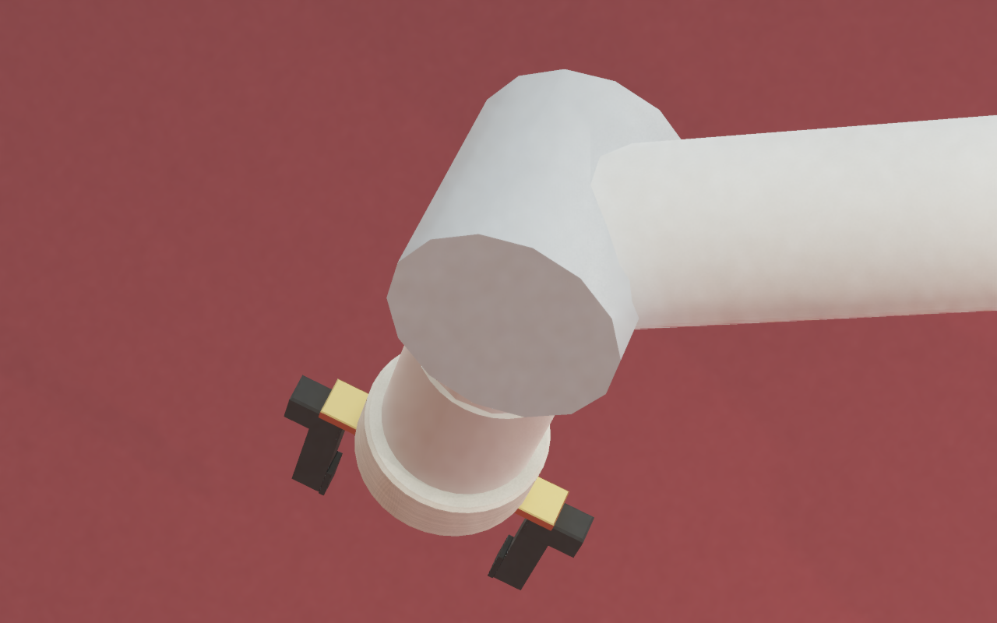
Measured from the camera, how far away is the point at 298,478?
101.7 cm

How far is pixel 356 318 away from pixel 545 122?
1.549 ft

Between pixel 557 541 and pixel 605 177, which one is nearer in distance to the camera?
pixel 605 177

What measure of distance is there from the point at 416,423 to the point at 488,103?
0.420 feet

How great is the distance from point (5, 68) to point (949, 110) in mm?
529

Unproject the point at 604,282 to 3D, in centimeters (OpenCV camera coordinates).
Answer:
(3.3, -0.9, 76.4)

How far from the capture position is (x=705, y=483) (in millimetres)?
1179

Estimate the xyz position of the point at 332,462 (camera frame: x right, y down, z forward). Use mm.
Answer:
(-68, 61, 1004)

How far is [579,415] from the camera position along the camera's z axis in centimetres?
120.9

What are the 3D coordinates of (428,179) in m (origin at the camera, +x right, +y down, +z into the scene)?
(-0.038, -0.071, 1.329)

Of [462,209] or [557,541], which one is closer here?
[462,209]

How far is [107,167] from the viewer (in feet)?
4.370

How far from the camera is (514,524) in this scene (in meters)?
1.159

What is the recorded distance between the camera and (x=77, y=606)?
1.120m

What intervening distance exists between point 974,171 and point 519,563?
325mm

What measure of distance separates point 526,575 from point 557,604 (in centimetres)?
12.5

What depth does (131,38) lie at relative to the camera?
1.410 m

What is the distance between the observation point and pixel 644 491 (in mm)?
1175

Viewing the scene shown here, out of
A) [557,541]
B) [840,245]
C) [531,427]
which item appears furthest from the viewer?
[557,541]

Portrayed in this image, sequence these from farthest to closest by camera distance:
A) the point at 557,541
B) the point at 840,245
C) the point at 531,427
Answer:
the point at 557,541 > the point at 531,427 > the point at 840,245

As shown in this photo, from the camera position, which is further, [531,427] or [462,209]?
[531,427]

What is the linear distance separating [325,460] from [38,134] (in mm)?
431

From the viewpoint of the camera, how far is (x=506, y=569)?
3.306 ft
